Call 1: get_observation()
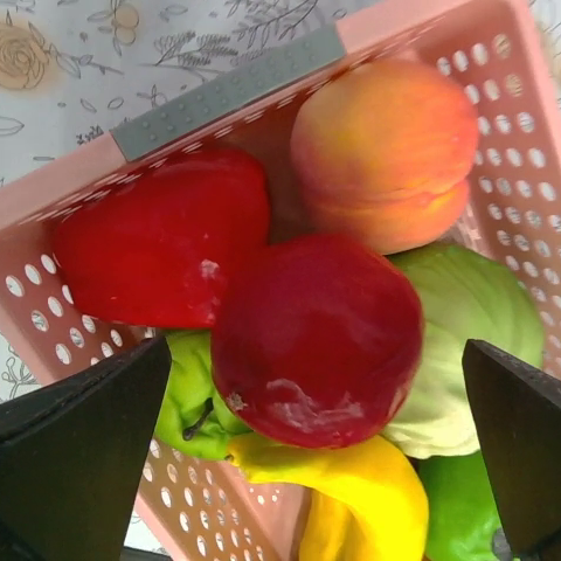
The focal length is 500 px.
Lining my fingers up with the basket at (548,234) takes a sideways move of 0.098 m to the right.
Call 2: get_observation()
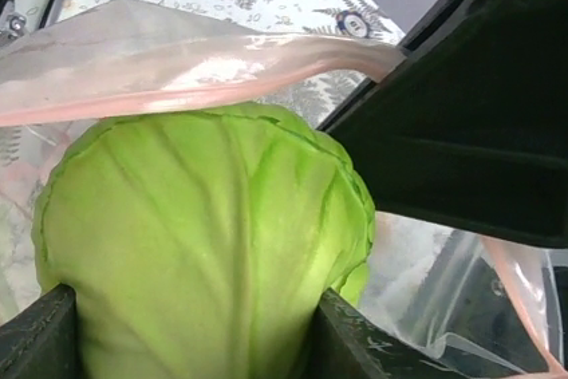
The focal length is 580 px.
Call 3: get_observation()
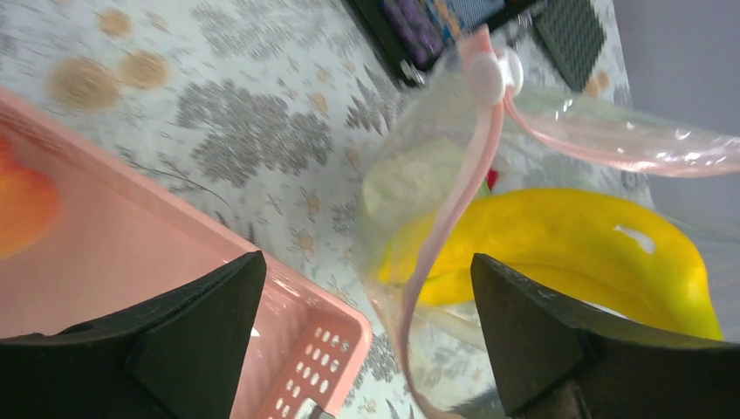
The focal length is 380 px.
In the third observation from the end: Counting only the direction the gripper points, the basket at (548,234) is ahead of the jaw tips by 0.071 m.
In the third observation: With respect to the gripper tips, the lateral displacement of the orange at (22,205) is 0.183 m to the left.
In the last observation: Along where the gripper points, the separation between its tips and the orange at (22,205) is 0.047 m.
